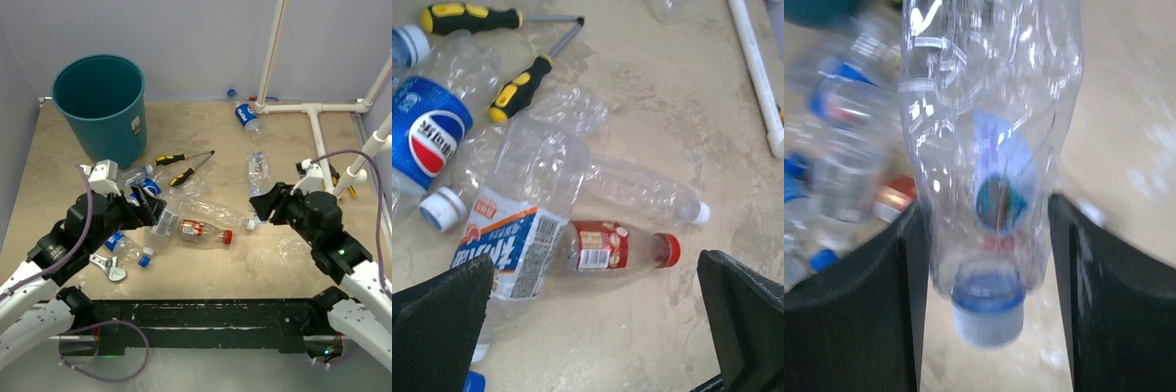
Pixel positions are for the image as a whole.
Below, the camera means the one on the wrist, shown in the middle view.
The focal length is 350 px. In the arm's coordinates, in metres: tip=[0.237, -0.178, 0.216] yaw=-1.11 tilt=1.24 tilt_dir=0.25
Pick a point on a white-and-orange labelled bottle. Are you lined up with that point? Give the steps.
White-and-orange labelled bottle: at (514, 245)
Where the gripper would land, going straight down: (511, 283)
Offset right in the picture ≈ -0.004 m
Offset up in the picture ≈ 0.026 m
Picture right, in the arm's axes = (cos(yaw), sin(yaw)) = (cos(-1.11), sin(-1.11)) = (0.445, -0.896)
Picture up, in the arm's axes = (-sin(yaw), cos(yaw)) = (0.896, 0.445)
Move = offset right × picture right + offset up × picture up = -0.004 × (0.445, -0.896) + 0.026 × (0.896, 0.445) = (0.022, 0.015) m
Target = tip + move = (0.237, -0.178) + (0.022, 0.015) = (0.259, -0.163) m
Length of the move = √(0.022² + 0.015²) = 0.027 m
Lined up (within 0.02 m)? 0.027 ≥ 0.02, so no
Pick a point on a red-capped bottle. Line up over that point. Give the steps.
Red-capped bottle: at (612, 248)
Where the gripper would land, going straight down: (511, 283)
Offset right in the picture ≈ 0.096 m
Offset up in the picture ≈ 0.040 m
Picture right, in the arm's axes = (cos(yaw), sin(yaw)) = (cos(-1.11), sin(-1.11)) = (0.445, -0.896)
Picture up, in the arm's axes = (-sin(yaw), cos(yaw)) = (0.896, 0.445)
Move = offset right × picture right + offset up × picture up = 0.096 × (0.445, -0.896) + 0.040 × (0.896, 0.445) = (0.079, -0.068) m
Target = tip + move = (0.237, -0.178) + (0.079, -0.068) = (0.316, -0.246) m
Length of the move = √(0.079² + (-0.068)²) = 0.104 m
Lined up already (within 0.02 m)? 0.104 ≥ 0.02, so no
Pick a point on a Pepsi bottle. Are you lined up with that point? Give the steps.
Pepsi bottle: at (407, 147)
Where the gripper would land, going straight down: (511, 283)
Offset right in the picture ≈ -0.082 m
Offset up in the picture ≈ 0.093 m
Picture right, in the arm's axes = (cos(yaw), sin(yaw)) = (cos(-1.11), sin(-1.11)) = (0.445, -0.896)
Picture up, in the arm's axes = (-sin(yaw), cos(yaw)) = (0.896, 0.445)
Move = offset right × picture right + offset up × picture up = -0.082 × (0.445, -0.896) + 0.093 × (0.896, 0.445) = (0.047, 0.115) m
Target = tip + move = (0.237, -0.178) + (0.047, 0.115) = (0.284, -0.063) m
Length of the move = √(0.047² + 0.115²) = 0.124 m
Lined up (within 0.02 m)? 0.124 ≥ 0.02, so no
